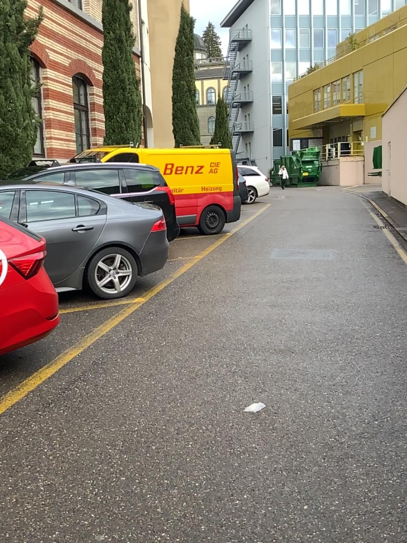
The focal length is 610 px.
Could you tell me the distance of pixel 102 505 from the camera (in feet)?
9.46

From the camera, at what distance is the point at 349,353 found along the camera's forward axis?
16.0ft

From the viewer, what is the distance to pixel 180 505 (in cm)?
287

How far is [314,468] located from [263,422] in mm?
606

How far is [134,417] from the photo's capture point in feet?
12.6

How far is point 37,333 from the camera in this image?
15.2ft

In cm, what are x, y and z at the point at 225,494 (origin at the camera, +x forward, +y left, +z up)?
(297, -11, -106)

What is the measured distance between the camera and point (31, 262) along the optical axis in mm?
4562

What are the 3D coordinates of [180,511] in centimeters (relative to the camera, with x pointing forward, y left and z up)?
(283, 11, -109)

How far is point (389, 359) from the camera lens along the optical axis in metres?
4.73

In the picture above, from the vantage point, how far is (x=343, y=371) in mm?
4549

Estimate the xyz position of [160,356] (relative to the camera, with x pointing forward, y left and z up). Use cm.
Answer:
(486, 34, -67)

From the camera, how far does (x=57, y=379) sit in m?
4.47
